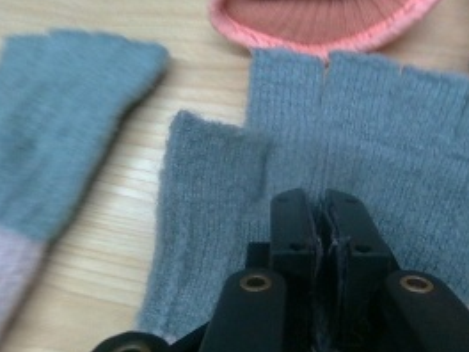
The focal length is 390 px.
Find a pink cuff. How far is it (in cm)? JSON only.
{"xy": [308, 24], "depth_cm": 16.8}
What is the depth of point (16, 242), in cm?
13.6
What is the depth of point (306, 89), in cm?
10.7
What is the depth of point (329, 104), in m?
0.10
